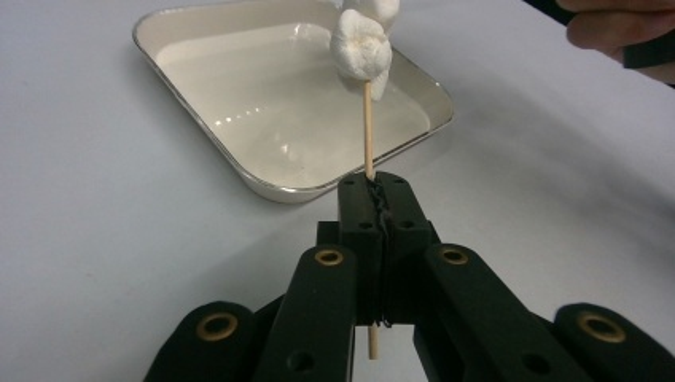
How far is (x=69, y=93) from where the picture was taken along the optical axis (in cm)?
17.2

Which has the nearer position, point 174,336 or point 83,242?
point 174,336

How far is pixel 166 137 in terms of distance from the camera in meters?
0.170

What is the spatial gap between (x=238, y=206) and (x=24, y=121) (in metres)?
0.104

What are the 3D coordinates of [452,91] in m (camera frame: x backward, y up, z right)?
(-0.263, 0.076, 0.088)

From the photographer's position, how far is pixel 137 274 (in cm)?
12.8

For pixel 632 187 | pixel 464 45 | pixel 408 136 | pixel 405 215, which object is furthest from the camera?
pixel 464 45

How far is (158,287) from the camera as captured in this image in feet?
0.419

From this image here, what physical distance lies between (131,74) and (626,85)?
450 mm

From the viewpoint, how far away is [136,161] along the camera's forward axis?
15.7 cm

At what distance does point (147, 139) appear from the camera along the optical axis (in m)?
0.167

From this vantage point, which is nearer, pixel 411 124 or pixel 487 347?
pixel 487 347

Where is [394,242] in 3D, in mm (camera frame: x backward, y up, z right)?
(-78, -12, 13)

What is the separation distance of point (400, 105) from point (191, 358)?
20.9 centimetres

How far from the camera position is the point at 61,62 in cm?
18.3

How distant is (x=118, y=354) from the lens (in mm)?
112

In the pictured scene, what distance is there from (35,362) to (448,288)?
126 mm

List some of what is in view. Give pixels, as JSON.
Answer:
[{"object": "skewer", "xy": [366, 126]}]
